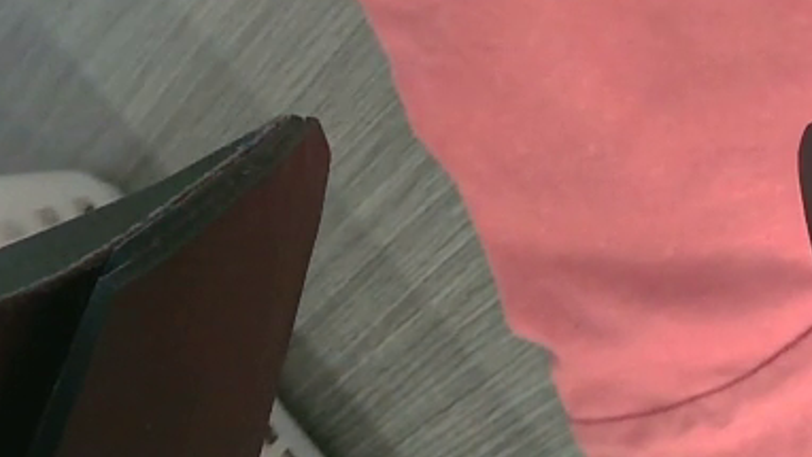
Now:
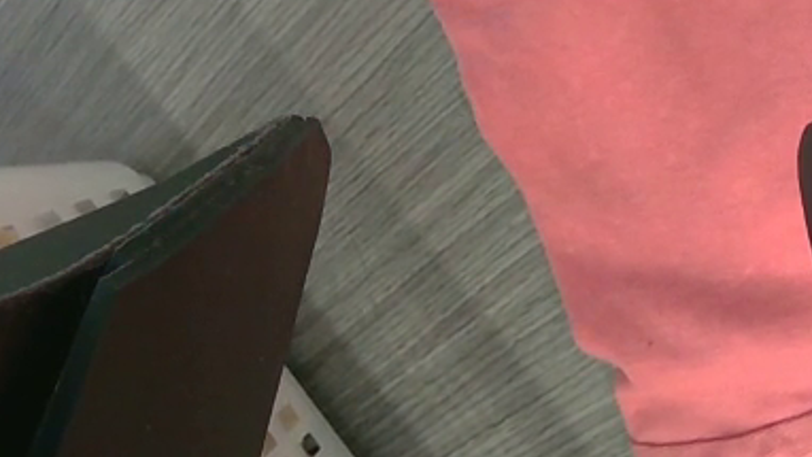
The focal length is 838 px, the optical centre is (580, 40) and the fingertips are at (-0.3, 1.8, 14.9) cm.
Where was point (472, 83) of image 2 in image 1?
[405, 85]
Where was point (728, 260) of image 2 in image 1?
[649, 243]
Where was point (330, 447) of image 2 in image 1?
[291, 438]
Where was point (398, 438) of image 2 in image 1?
[356, 427]
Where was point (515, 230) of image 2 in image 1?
[452, 223]
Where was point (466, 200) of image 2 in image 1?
[407, 196]
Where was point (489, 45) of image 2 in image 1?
[419, 48]
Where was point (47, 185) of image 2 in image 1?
[15, 194]
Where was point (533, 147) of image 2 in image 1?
[464, 143]
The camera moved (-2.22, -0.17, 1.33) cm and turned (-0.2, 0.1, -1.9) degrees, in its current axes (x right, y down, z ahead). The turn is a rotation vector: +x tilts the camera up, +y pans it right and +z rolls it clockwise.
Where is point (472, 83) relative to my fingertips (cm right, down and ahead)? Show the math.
Same point in image 1: (405, 85)
Lens distortion: small
Corrected for the turn = (405, 85) rotated by (0.2, -0.1, 1.9) degrees = (402, 76)
Shift in x = 402 - 472 = -70 px
Pixels from centre = 402 - 580 = -178 px
Depth = (focal length · move right - pixels from centre · move ahead) / shift = (838 · (-2.22) - (-178) · 1.33) / (-70) = (-1860.36 - (-236.74)) / (-70) = -1623.62 / (-70) = 23.2 cm
Right of the camera = (x - centre x) · depth / focal length = (472 - 580) · 23.2 / 838 = -3.0 cm
Down from the camera = (y - centre y) · depth / focal length = (83 - 40) · 23.2 / 838 = 1.2 cm
From the fingertips = (right, down, depth) - fingertips = (-3.0, 1.2, 23.2) - (-0.3, 1.8, 14.9) = (-2.7, -0.6, 8.3) cm
Would closing now pinch that exact spot? no
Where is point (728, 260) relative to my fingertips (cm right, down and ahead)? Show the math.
Same point in image 1: (649, 243)
Lens distortion: small
Corrected for the turn = (649, 243) rotated by (0.2, -0.1, 1.9) degrees = (641, 242)
Shift in x = 641 - 728 = -87 px
Pixels from centre = 641 - 580 = 61 px
Depth = (focal length · move right - pixels from centre · move ahead) / shift = (838 · (-2.22) - 61 · 1.33) / (-87) = (-1860.36 - 81.13) / (-87) = -1941.49 / (-87) = 22.3 cm
Right of the camera = (x - centre x) · depth / focal length = (728 - 580) · 22.3 / 838 = 3.9 cm
Down from the camera = (y - centre y) · depth / focal length = (260 - 40) · 22.3 / 838 = 5.9 cm
From the fingertips = (right, down, depth) - fingertips = (3.9, 5.9, 22.3) - (-0.3, 1.8, 14.9) = (4.2, 4.1, 7.4) cm
Would closing now pinch that exact spot? no
